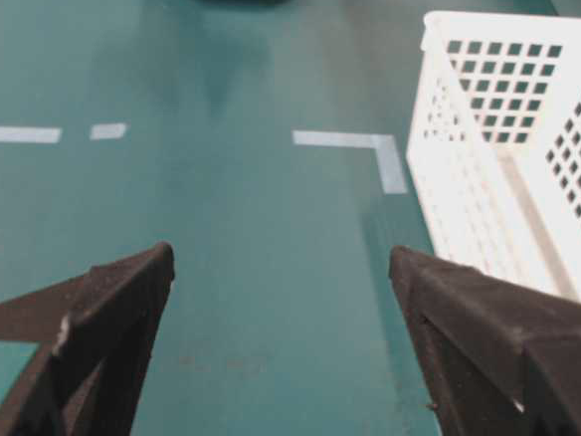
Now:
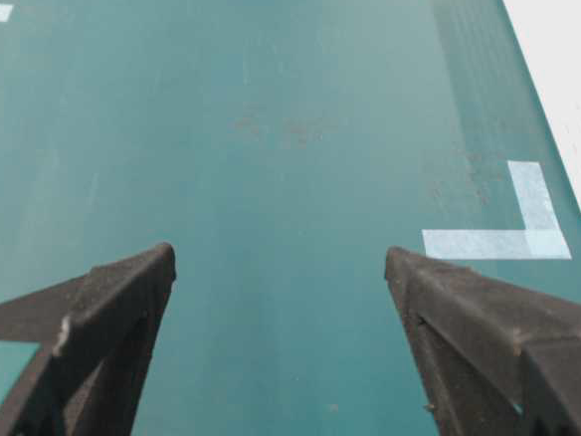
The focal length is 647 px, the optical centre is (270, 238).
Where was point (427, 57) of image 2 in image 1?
[355, 276]
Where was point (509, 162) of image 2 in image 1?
hidden
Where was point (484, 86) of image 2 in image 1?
hidden
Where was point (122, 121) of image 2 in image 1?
hidden
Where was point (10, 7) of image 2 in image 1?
out of view
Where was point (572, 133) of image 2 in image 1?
hidden
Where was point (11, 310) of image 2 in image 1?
on the gripper
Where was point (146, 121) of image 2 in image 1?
hidden
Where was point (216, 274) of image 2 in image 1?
out of view
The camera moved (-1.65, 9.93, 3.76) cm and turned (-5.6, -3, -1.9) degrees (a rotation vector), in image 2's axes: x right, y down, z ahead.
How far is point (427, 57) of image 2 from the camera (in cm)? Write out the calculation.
Same point in image 1: (355, 276)
Lens distortion: small
With the camera's turn undone = (355, 276) rotated by (5.6, 3, 1.9) degrees = (389, 216)
Parallax in y = 216 - 57 = 159 px
Pixels from centre = 216 - 238 = -22 px
Depth = (focal length * move down - pixels from centre * move ahead) / parallax = (647 * 9.93 - (-22) * 3.76) / 159 = (6424.71 - (-82.72)) / 159 = 6507.43 / 159 = 40.9 cm
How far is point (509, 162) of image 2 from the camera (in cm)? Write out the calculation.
Same point in image 1: hidden, so can't triangulate
Depth ~ 35.8 cm
